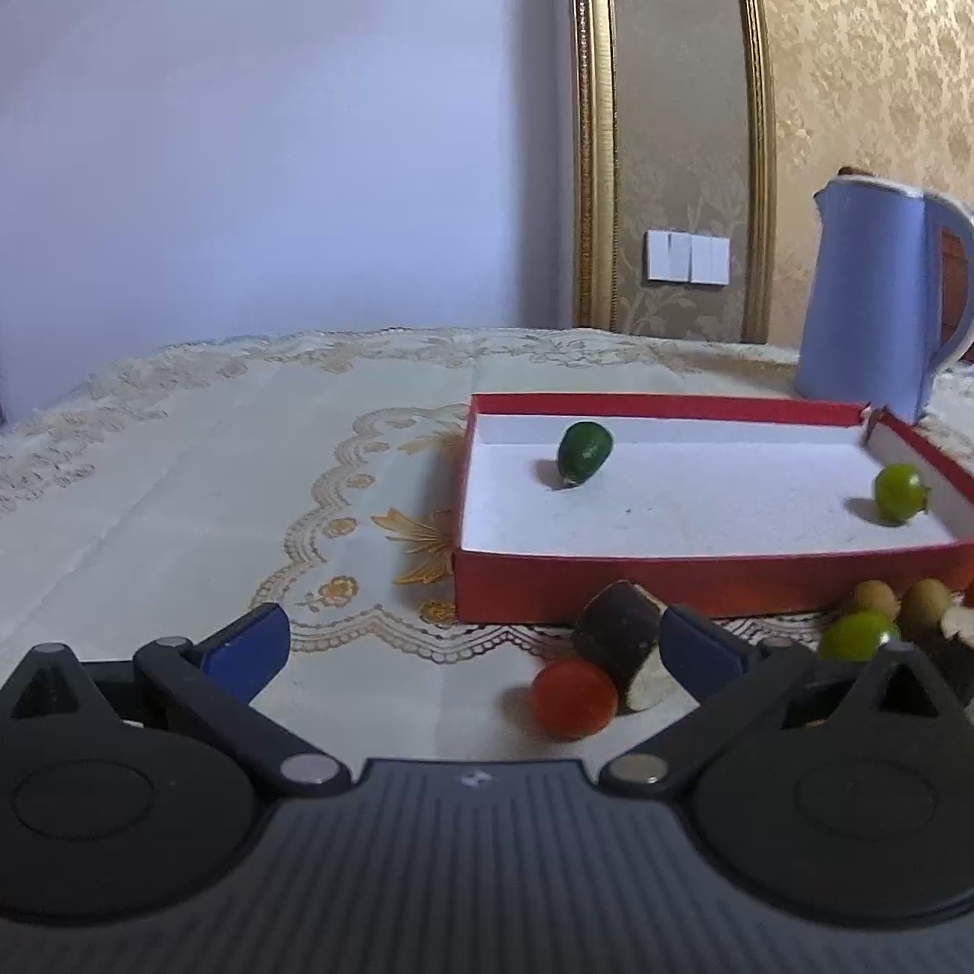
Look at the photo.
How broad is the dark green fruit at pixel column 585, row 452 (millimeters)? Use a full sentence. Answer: The width across the dark green fruit at pixel column 585, row 452 works out to 39mm.
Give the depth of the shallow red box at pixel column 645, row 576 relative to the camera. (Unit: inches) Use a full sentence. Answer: The distance from the camera to the shallow red box at pixel column 645, row 576 is 8.3in.
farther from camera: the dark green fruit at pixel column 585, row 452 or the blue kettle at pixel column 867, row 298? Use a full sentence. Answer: Of the dark green fruit at pixel column 585, row 452 and the blue kettle at pixel column 867, row 298, the one farther from the camera is the blue kettle.
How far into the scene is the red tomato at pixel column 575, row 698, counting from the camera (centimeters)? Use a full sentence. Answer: Relative to the camera, the red tomato at pixel column 575, row 698 sits at a depth of 16.3cm.
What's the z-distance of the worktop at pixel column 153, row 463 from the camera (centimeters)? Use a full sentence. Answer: Seen from the camera, the worktop at pixel column 153, row 463 lies at a depth of 36.6cm.
